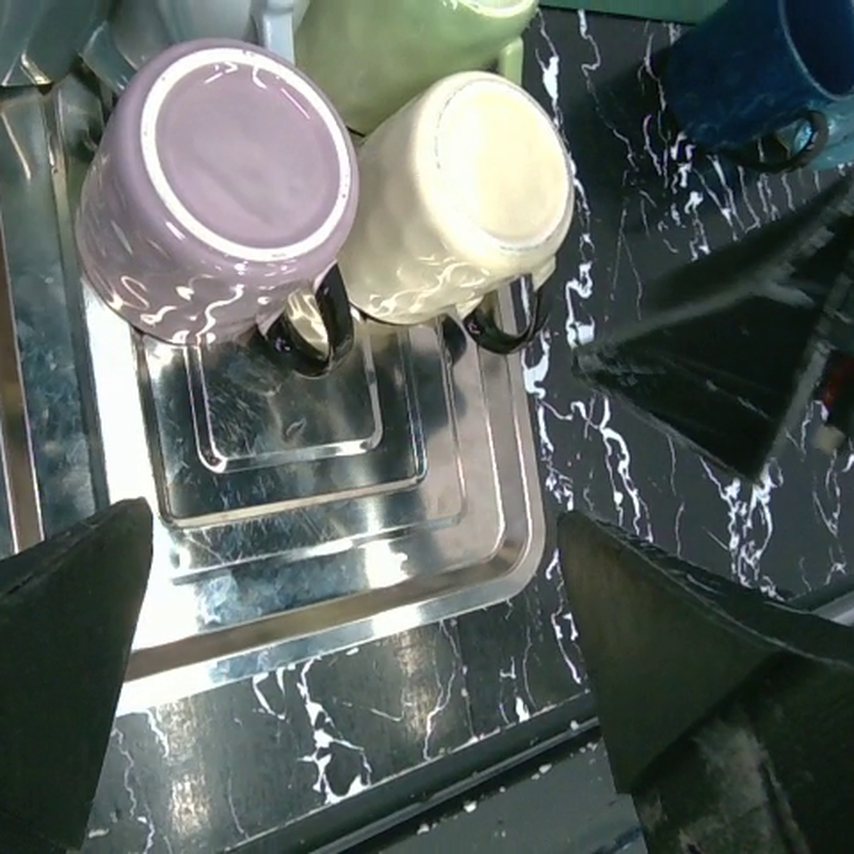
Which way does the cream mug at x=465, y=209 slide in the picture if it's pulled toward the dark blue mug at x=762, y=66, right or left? Right
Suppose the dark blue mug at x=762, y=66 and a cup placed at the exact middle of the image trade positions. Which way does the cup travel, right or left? Right
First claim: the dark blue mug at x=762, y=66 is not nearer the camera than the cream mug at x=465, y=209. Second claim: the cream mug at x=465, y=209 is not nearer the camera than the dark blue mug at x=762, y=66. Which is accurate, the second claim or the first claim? The first claim
